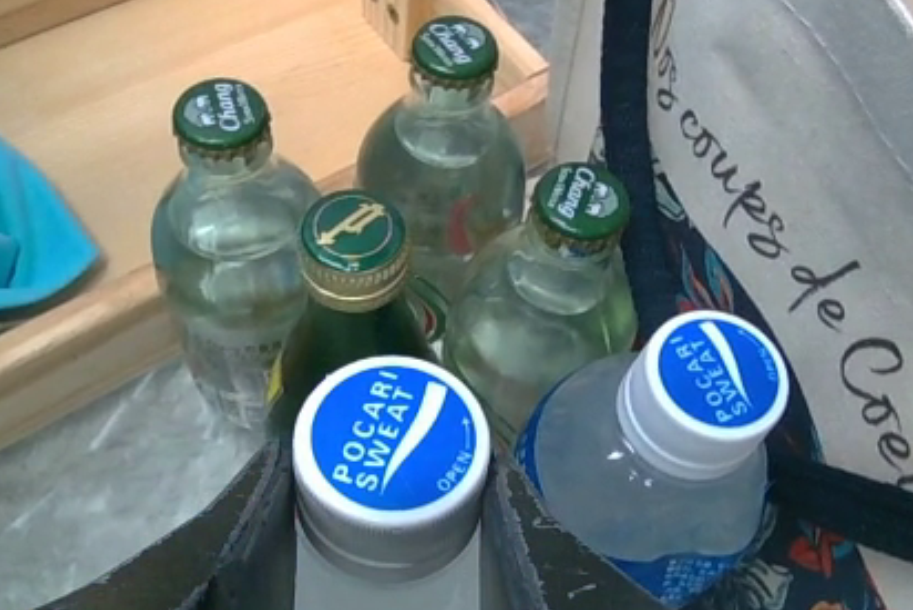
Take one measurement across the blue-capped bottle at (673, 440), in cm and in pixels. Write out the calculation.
Physical size ≈ 5.4 cm
Edges: (596, 363), (759, 526)
Apparent size = √((759 − 596)² + (526 − 363)²) = 231 px
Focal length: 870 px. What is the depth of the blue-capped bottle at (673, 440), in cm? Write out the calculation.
Distance = focal length × physical size ÷ apparent size = 870 × 5.4 ÷ 231 = 20.3 cm
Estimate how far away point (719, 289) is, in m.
0.25
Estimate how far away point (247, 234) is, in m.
0.27
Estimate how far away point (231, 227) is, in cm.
27.1
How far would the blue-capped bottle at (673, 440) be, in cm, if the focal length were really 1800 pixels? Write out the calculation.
Distance = focal length × physical size ÷ apparent size = 1800 × 5.4 ÷ 231 = 42.1 cm
